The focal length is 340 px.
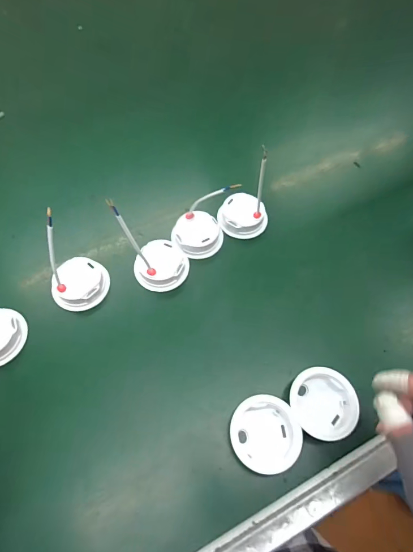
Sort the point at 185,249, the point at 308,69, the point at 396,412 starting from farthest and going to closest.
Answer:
the point at 308,69 > the point at 185,249 > the point at 396,412

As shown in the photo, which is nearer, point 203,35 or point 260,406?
point 260,406

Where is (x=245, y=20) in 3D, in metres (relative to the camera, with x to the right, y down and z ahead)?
(0.074, -0.488, 0.659)

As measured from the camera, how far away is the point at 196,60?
0.680 m

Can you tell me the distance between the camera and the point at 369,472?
355 mm

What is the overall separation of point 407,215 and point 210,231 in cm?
31.6

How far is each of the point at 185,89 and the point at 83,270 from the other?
0.448 metres

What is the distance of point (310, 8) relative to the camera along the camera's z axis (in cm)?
62.5

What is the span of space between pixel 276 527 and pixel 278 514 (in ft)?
0.037

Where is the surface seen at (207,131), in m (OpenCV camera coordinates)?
(0.003, -0.282, 0.671)

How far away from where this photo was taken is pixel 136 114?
659 millimetres

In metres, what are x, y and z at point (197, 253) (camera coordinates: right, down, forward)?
(-0.013, -0.031, 0.471)

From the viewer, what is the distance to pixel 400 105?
4.714 feet

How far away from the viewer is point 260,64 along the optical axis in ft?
2.190

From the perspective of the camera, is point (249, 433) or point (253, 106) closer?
point (249, 433)

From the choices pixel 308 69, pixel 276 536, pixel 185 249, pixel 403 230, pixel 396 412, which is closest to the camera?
pixel 396 412

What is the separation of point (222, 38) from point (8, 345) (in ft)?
2.169

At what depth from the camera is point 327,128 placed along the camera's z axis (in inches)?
25.20

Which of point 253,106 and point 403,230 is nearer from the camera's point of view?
point 403,230

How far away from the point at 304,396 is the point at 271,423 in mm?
49

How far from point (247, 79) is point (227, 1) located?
5.74 inches

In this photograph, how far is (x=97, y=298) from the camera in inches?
17.59

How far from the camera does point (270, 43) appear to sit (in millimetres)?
658
